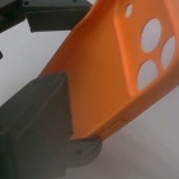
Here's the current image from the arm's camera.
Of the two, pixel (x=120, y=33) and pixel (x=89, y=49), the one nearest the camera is pixel (x=120, y=33).
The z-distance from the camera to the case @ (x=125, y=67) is 14.7 cm.
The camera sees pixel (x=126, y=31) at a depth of 15.2 cm.
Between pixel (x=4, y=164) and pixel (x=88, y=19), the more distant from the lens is pixel (x=88, y=19).
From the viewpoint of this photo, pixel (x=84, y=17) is 17.9 cm away.
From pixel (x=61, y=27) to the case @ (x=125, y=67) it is 6.1 cm.
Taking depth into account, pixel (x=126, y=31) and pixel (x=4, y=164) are 10.1 cm apart.
